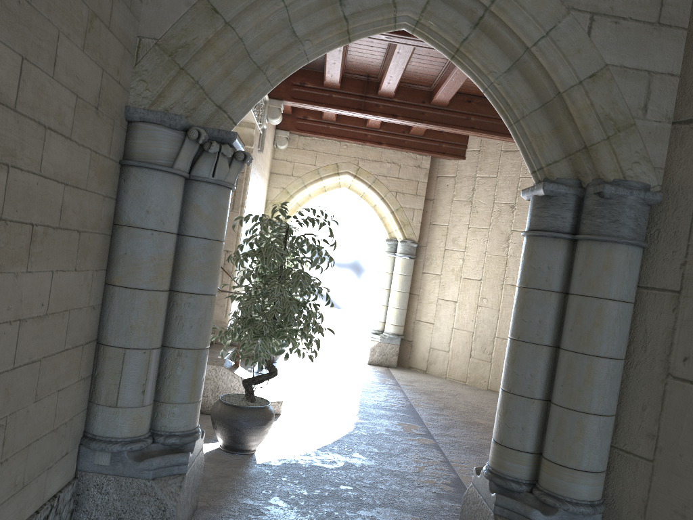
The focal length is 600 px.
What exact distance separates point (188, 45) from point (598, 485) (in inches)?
93.7

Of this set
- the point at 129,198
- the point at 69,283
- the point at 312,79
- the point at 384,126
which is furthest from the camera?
the point at 384,126

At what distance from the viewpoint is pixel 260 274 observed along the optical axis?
3.70m

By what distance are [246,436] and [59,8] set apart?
2.65m

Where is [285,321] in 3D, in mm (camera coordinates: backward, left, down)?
(-3623, 370, 205)

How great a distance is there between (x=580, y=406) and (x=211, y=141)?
5.98 feet

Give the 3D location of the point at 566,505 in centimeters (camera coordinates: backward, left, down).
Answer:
(-240, -88, 87)

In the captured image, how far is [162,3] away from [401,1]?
0.96m

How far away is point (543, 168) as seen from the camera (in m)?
2.57

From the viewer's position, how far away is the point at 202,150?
245cm

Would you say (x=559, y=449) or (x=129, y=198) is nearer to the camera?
(x=129, y=198)

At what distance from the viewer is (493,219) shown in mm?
7706

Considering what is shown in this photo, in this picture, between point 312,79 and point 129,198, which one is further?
point 312,79

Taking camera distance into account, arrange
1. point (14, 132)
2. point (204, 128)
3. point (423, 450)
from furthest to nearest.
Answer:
point (423, 450) → point (204, 128) → point (14, 132)

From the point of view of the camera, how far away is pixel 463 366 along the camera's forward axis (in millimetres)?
7832

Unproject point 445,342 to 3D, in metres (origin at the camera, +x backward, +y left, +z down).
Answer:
(-8.04, -1.33, 0.74)

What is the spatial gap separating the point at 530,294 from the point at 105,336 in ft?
5.74

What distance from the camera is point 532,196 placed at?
2.65 metres

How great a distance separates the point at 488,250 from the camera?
7719 millimetres

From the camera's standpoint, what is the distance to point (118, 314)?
7.52ft

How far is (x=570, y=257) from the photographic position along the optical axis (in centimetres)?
254

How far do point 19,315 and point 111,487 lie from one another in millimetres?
937

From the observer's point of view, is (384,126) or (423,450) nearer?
(423,450)
